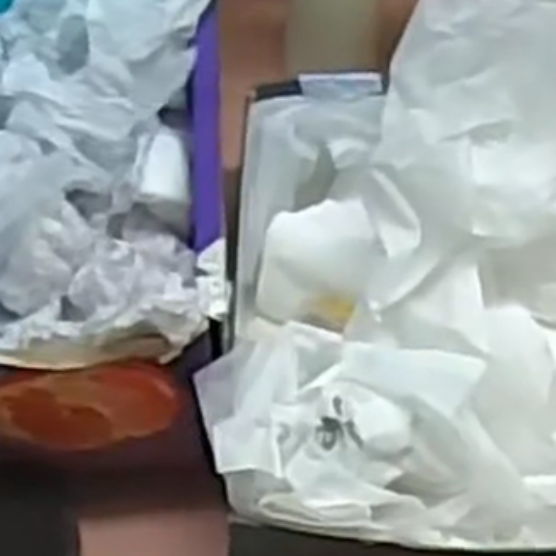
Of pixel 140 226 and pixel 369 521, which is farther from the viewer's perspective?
pixel 140 226

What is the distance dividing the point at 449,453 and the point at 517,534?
0.060 meters

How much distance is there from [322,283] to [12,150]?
0.630ft

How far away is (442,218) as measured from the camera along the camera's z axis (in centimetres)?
68.7

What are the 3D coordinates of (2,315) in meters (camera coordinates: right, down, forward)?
(-0.146, 0.020, 0.711)

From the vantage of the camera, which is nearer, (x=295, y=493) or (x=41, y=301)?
(x=295, y=493)

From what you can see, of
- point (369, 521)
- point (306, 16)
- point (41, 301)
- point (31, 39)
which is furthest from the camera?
point (306, 16)

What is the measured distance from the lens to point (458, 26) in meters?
0.787

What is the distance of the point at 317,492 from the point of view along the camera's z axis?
62.8 centimetres

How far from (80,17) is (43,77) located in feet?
0.130

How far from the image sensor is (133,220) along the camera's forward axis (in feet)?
2.414

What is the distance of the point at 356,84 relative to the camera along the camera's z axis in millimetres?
828

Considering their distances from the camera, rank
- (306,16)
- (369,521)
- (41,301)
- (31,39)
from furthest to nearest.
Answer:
1. (306,16)
2. (31,39)
3. (41,301)
4. (369,521)

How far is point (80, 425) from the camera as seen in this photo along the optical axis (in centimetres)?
70.3

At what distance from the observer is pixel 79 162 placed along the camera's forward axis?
2.361ft

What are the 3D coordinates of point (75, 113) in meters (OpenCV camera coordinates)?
(-0.112, -0.091, 0.731)

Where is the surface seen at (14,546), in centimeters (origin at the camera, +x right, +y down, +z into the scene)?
(-14.3, 14.6, 73.4)

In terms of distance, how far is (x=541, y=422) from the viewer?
2.253 ft

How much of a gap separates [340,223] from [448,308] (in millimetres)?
98

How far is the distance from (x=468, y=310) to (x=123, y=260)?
18.2 centimetres

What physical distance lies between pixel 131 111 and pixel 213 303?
0.151 meters

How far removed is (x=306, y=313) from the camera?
777 mm

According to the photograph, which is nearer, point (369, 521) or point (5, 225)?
point (369, 521)
